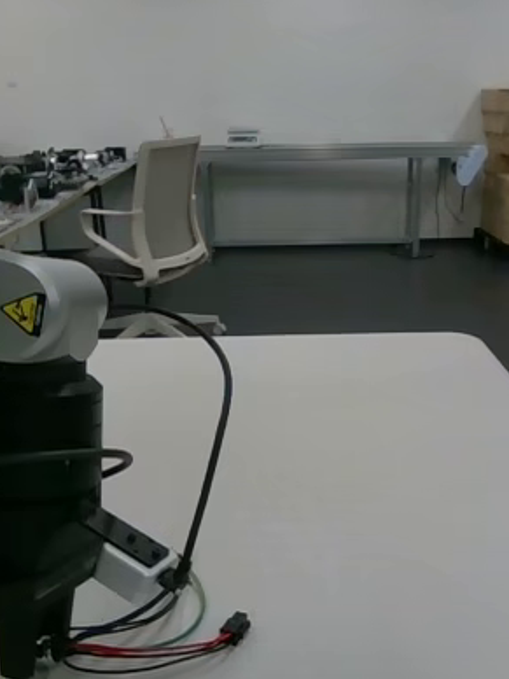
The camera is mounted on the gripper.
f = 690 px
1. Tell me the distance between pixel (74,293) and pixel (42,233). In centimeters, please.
501.6 cm
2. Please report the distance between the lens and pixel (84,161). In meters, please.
4.218 m
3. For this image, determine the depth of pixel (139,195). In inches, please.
114.8 in
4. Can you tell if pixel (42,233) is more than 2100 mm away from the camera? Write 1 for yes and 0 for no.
1
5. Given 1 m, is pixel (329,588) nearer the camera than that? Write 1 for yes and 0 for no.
1
